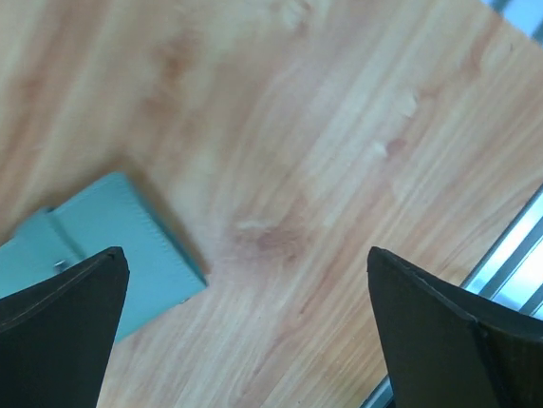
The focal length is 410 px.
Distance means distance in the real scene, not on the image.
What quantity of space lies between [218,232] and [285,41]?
10.4cm

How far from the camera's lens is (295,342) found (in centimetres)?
24.7

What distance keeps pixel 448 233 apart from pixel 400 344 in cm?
13.6

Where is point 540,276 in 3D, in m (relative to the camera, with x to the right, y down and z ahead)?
(0.158, 0.043, 0.247)

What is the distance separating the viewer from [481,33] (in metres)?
0.209

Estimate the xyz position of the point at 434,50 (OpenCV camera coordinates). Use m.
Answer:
(0.081, -0.076, 0.208)

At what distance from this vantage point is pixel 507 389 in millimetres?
70

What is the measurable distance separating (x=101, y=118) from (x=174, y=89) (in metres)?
0.040

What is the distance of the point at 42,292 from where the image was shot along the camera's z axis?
0.098 metres

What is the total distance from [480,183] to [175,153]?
0.167 m

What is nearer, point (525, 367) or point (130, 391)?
point (525, 367)

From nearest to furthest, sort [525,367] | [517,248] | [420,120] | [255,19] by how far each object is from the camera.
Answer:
[525,367], [255,19], [420,120], [517,248]

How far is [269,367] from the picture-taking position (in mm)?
251

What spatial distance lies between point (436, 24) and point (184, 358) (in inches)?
9.00

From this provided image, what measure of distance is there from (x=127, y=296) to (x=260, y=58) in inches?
5.48

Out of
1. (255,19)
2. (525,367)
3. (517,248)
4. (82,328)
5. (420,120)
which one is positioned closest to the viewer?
(525,367)

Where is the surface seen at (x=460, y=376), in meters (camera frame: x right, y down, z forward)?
(0.039, 0.035, 0.085)

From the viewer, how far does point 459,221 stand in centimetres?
23.5

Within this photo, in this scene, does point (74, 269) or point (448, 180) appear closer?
point (74, 269)

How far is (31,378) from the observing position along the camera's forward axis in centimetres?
8.1

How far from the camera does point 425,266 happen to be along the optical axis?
24.1cm

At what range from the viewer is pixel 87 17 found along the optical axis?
188 millimetres
